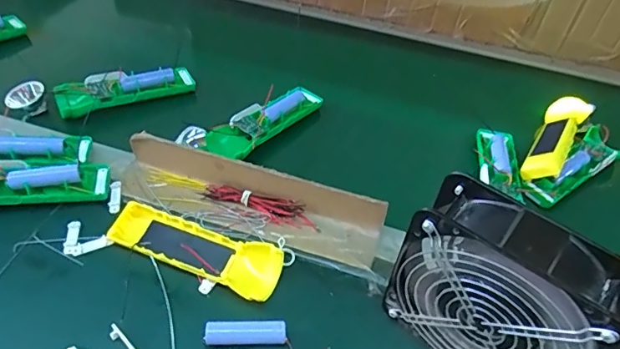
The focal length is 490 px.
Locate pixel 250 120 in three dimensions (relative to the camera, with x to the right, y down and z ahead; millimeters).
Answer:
(-72, -65, 592)

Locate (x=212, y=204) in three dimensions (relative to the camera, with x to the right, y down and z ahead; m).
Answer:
(-0.101, 0.032, 0.511)

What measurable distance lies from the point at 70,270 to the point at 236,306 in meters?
0.159

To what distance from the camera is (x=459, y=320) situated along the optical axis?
372 millimetres

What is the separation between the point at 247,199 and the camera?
20.02 inches

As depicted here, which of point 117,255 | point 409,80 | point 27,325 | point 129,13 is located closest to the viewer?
point 27,325

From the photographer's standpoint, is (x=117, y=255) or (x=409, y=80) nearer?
(x=117, y=255)

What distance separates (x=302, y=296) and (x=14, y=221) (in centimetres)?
29.2

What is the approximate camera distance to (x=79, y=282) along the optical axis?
0.449 meters

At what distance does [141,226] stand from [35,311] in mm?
113

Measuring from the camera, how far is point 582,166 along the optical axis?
0.586m

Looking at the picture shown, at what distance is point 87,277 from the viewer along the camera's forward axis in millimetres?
453

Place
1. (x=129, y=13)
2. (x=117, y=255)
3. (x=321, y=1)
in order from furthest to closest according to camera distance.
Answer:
1. (x=129, y=13)
2. (x=321, y=1)
3. (x=117, y=255)

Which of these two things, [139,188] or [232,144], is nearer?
[139,188]

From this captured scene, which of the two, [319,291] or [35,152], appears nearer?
[319,291]

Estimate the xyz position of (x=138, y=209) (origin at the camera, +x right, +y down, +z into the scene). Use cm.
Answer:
(-16.9, 3.4, 48.6)

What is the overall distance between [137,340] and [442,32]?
673 mm

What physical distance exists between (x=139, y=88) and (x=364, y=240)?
34.9cm

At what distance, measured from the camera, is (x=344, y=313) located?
442mm

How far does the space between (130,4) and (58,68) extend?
7.50 inches

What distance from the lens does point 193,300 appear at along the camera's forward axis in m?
0.441

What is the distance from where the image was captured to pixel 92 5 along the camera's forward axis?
102.2 centimetres

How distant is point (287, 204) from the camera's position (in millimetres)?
497
